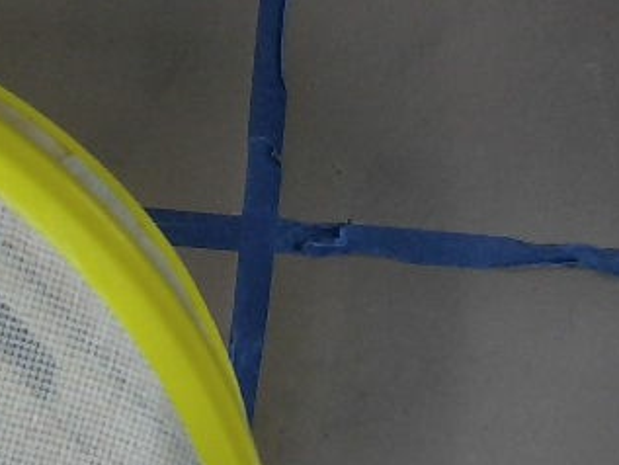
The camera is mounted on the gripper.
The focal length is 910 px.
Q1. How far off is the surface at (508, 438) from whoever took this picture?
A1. 27.6 cm.

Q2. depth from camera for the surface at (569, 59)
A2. 26.8 cm.

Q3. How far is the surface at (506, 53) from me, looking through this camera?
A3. 26.4 cm.

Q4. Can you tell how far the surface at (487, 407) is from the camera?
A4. 27.3 cm.

